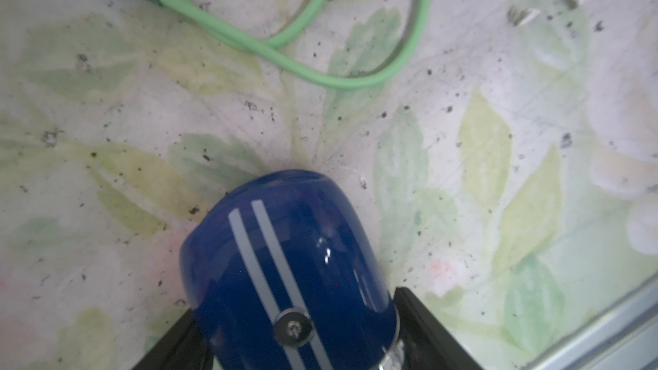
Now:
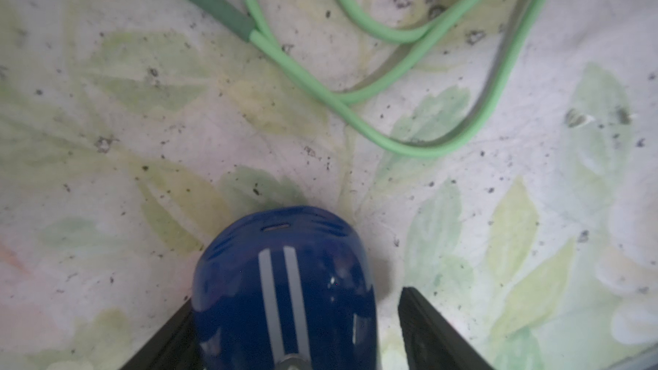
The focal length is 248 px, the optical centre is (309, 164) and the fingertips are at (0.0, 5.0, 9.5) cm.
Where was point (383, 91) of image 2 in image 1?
[309, 29]
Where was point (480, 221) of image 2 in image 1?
[447, 145]
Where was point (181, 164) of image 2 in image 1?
[127, 144]
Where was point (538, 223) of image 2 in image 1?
[511, 135]
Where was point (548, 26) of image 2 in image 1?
out of view
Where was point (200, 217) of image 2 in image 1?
[157, 194]
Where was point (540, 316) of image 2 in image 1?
[543, 239]
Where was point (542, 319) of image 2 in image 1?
[546, 242]
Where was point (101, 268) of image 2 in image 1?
[71, 266]
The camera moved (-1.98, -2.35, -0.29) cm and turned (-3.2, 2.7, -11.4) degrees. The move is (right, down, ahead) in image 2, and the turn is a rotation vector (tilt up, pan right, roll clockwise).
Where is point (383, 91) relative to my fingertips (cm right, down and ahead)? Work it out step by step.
Same point in image 1: (309, 29)
Lens distortion: small
With the camera's turn undone = (309, 29) rotated by (3.2, -2.7, 11.4) degrees = (326, 12)
Disparity in y = 12 - 91 = -79 px
Pixels from centre = 12 - 164 = -152 px
Depth = (focal length × move down - pixels from centre × move ahead) / disparity = (248 × (-2.35) - (-152) × (-0.29)) / (-79) = (-582.8 - 44.08) / (-79) = -626.88 / (-79) = 7.9 cm
Right of the camera = (x - centre x) × depth / focal length = (383 - 309) × 7.9 / 248 = 2.4 cm
Down from the camera = (y - centre y) × depth / focal length = (91 - 164) × 7.9 / 248 = -2.3 cm
From the fingertips = (right, down, depth) - fingertips = (2.4, -2.3, 7.9) - (0.0, 5.0, 9.5) = (2.4, -7.3, -1.6) cm
If I closed now, would that point be between the fingertips? no
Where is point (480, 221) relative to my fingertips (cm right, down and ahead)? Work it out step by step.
Same point in image 1: (447, 145)
Lens distortion: small
With the camera's turn undone = (447, 145) rotated by (3.2, -2.7, 11.4) degrees = (435, 158)
Disparity in y = 158 - 221 = -63 px
Pixels from centre = 158 - 164 = -6 px
Depth = (focal length × move down - pixels from centre × move ahead) / disparity = (248 × (-2.35) - (-6) × (-0.29)) / (-63) = (-582.8 - 1.74) / (-63) = -584.54 / (-63) = 9.3 cm
Right of the camera = (x - centre x) × depth / focal length = (480 - 309) × 9.3 / 248 = 6.4 cm
Down from the camera = (y - centre y) × depth / focal length = (221 - 164) × 9.3 / 248 = 2.1 cm
From the fingertips = (right, down, depth) - fingertips = (6.4, 2.1, 9.3) - (0.0, 5.0, 9.5) = (6.4, -2.9, -0.2) cm
If I closed now, would that point be between the fingertips? no
